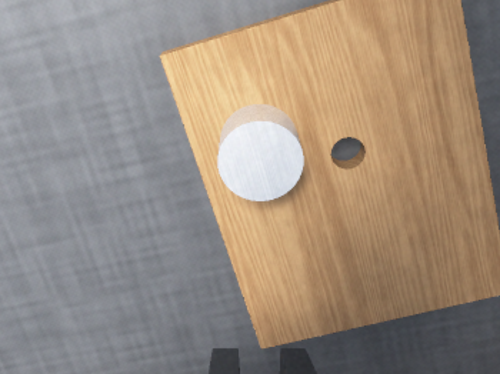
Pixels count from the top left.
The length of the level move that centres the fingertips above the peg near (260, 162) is 11 mm.
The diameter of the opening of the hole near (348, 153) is 17 mm.
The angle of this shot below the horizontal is 66 degrees.
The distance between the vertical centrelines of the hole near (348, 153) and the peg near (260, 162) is 44 mm.
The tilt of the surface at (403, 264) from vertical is 90 degrees.
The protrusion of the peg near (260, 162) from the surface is 28 mm.
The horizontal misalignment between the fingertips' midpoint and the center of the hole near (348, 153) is 47 mm.
